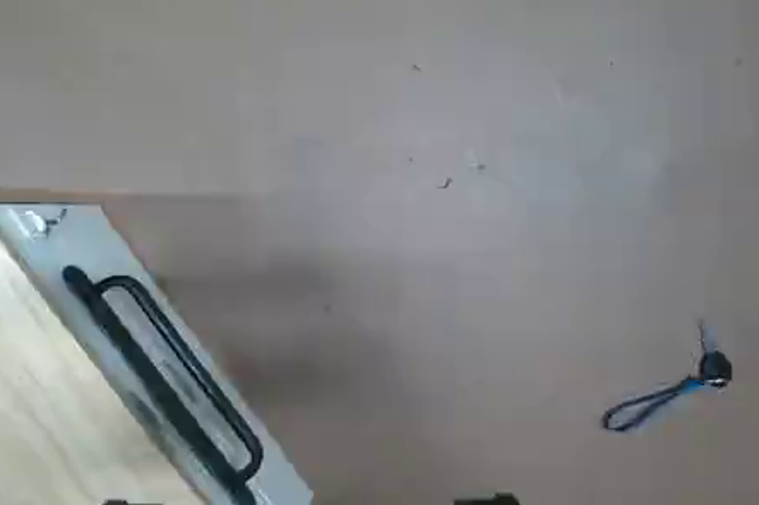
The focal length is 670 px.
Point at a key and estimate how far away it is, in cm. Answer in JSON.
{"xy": [672, 391], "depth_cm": 60.6}
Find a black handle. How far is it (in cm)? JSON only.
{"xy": [163, 391], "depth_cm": 44.5}
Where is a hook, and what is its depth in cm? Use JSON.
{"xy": [33, 223], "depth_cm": 43.0}
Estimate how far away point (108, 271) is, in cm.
50.4
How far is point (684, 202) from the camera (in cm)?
58.3
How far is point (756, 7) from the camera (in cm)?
55.9
